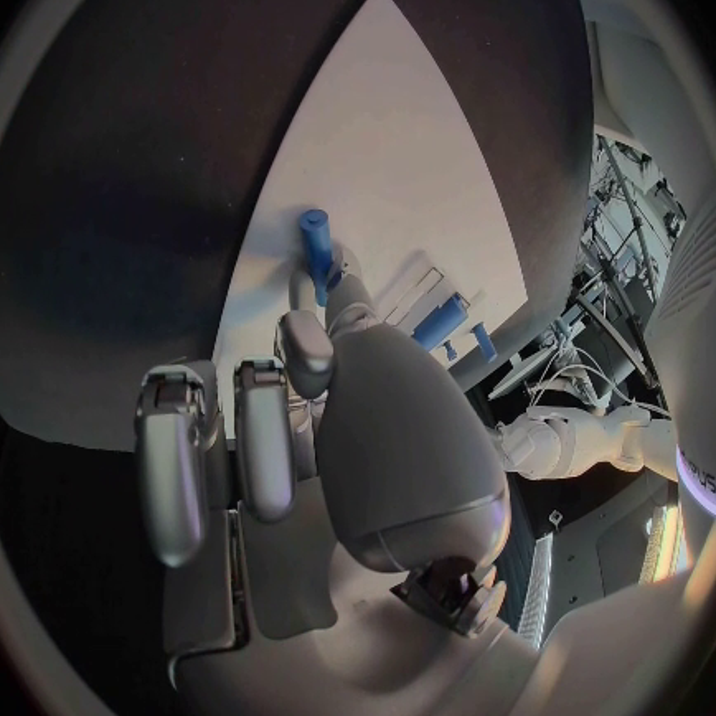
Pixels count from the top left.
As far as I can tell, the spot at pixel (505, 160) is 11.2 centimeters from the camera.
Along the camera's viewing axis, the spot at pixel (492, 162) is 11.1 centimeters out.
The range from the camera to the spot at pixel (310, 248) is 10.5 centimeters.
Of the spot at pixel (409, 236) and the spot at pixel (279, 121), the one with the larger depth is the spot at pixel (409, 236).
From the viewpoint of this photo, the spot at pixel (472, 179) is 11.7 centimeters away.
From the spot at pixel (472, 179) to the spot at pixel (279, 121) it is 12.2 centimeters.
